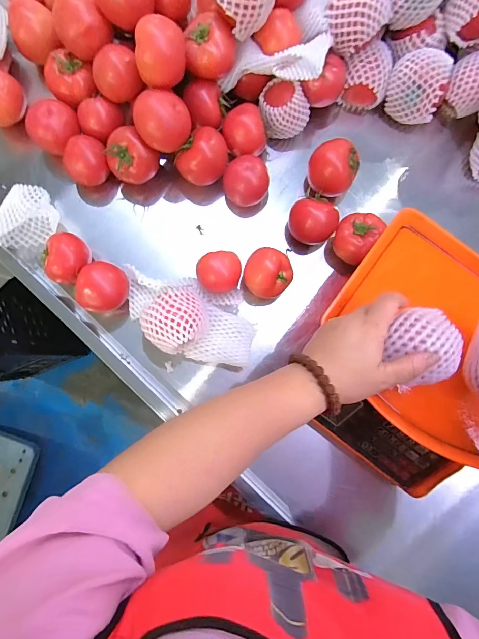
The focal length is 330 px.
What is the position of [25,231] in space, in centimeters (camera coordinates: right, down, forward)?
(-32.3, -13.3, 50.2)

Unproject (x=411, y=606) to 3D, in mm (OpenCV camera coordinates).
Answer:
(128, 213, 246)

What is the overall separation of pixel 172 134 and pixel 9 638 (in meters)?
0.508

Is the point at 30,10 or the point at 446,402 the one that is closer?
the point at 446,402

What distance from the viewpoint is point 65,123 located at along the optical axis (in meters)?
0.493

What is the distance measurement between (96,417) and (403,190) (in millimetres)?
1264

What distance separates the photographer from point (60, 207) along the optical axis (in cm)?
53.7

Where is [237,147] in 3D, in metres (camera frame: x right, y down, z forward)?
(-0.003, -0.259, 0.502)

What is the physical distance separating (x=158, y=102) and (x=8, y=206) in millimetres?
264

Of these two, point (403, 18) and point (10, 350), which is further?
point (10, 350)

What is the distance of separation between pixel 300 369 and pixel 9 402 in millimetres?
1412

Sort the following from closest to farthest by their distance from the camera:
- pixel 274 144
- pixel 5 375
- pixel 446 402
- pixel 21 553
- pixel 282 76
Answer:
1. pixel 21 553
2. pixel 446 402
3. pixel 282 76
4. pixel 274 144
5. pixel 5 375

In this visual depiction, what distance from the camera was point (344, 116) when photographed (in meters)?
0.605

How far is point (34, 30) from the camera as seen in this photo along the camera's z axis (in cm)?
50.2

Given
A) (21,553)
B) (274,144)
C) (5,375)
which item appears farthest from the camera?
(5,375)

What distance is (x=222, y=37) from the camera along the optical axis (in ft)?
1.442

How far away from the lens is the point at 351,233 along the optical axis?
478mm

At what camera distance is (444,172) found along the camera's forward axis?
0.611m

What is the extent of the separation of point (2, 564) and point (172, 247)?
494 mm

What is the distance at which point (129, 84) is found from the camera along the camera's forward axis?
1.524 feet

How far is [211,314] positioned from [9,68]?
0.521 m

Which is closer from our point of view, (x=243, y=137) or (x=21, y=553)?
(x=21, y=553)

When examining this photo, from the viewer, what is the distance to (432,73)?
1.577ft
